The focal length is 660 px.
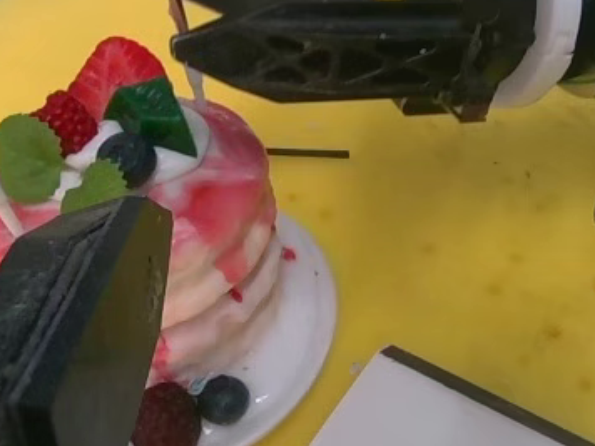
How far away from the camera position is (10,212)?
0.574 ft

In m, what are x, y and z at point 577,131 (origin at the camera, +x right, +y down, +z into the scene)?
(0.131, -0.043, 0.301)

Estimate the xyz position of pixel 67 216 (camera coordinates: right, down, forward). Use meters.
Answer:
(-0.029, -0.001, 0.085)

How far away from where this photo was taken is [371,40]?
169 mm

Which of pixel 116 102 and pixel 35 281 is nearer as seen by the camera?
pixel 35 281

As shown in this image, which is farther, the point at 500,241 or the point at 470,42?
the point at 500,241

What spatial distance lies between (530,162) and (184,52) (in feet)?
0.563

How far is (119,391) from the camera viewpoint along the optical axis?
0.078m

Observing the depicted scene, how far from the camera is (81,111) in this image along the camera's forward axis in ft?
0.602

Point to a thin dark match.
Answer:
[305,152]

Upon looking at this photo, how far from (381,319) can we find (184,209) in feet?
0.290

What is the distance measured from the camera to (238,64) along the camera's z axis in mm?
184

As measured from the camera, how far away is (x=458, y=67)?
184 mm

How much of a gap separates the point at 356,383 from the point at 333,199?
0.091m

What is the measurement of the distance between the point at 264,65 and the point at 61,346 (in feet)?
0.441

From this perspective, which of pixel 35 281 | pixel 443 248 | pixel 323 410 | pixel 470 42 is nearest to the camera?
pixel 35 281

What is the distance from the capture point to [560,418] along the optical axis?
0.651 feet

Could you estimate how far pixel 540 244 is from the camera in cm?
25.1
